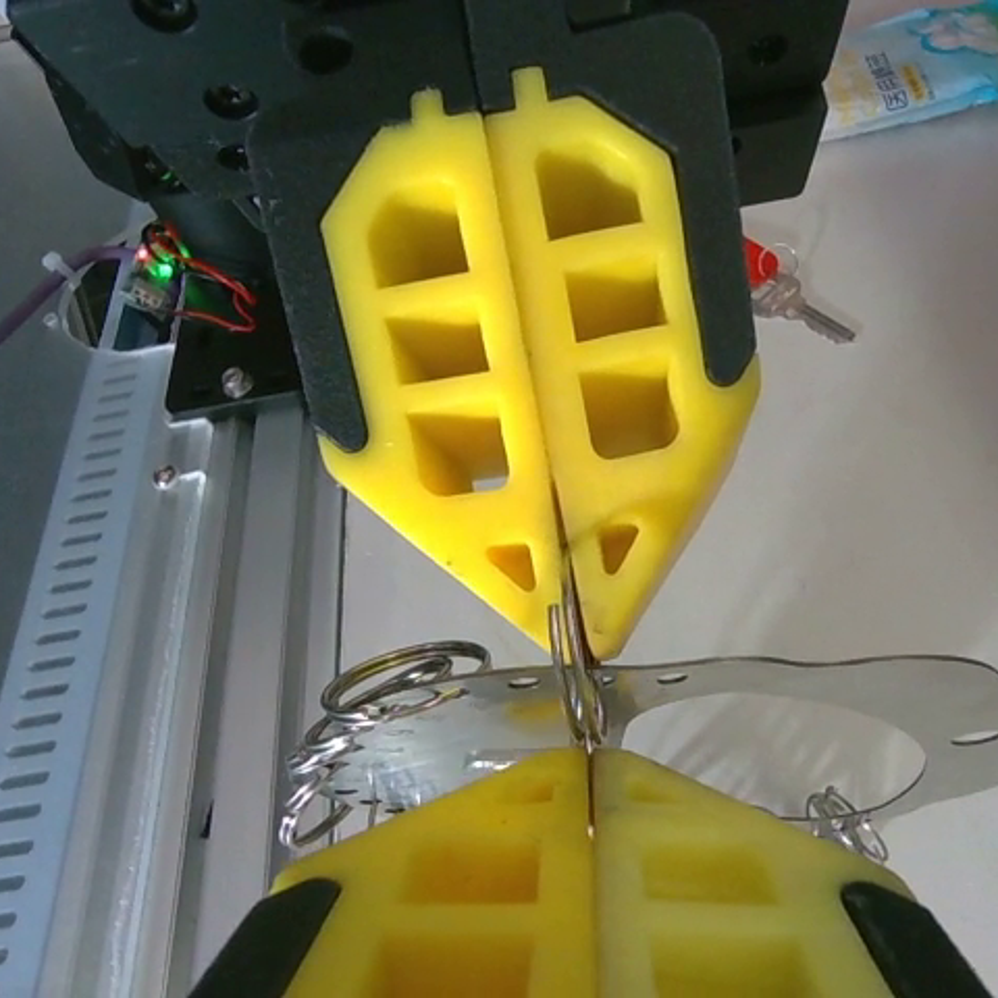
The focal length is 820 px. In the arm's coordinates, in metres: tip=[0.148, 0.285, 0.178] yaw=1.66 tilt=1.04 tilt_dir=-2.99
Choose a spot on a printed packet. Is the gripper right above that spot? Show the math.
Printed packet: pixel (938, 63)
Going straight down, the gripper lands at: (651, 926)
Gap right in the image ≈ 0.158 m
Gap up in the image ≈ 0.372 m
Image right, in the arm's axes = (cos(yaw), sin(yaw)) = (cos(1.66), sin(1.66)) = (-0.089, 0.996)
Image up, in the arm's axes = (-sin(yaw), cos(yaw)) = (-0.996, -0.089)
Move = gap right × image right + gap up × image up = 0.158 × (-0.089, 0.996) + 0.372 × (-0.996, -0.089) = (-0.385, 0.124) m
Goal = tip + move = (0.148, 0.285) + (-0.385, 0.124) = (-0.237, 0.409) m
Length of the move = √((-0.385)² + 0.124²) = 0.404 m
Lined up (within 0.02 m)? 0.404 ≥ 0.02, so no
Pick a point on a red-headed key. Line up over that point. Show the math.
Red-headed key: pixel (766, 271)
Going straight down, the gripper lands at: (651, 926)
Gap right in the image ≈ 0.061 m
Gap up in the image ≈ 0.257 m
Image right, in the arm's axes = (cos(yaw), sin(yaw)) = (cos(1.66), sin(1.66)) = (-0.089, 0.996)
Image up, in the arm's axes = (-sin(yaw), cos(yaw)) = (-0.996, -0.089)
Move = gap right × image right + gap up × image up = 0.061 × (-0.089, 0.996) + 0.257 × (-0.996, -0.089) = (-0.261, 0.038) m
Goal = tip + move = (0.148, 0.285) + (-0.261, 0.038) = (-0.113, 0.323) m
Length of the move = √((-0.261)² + 0.038²) = 0.264 m
Lined up before moving (within 0.02 m)? 0.264 ≥ 0.02, so no
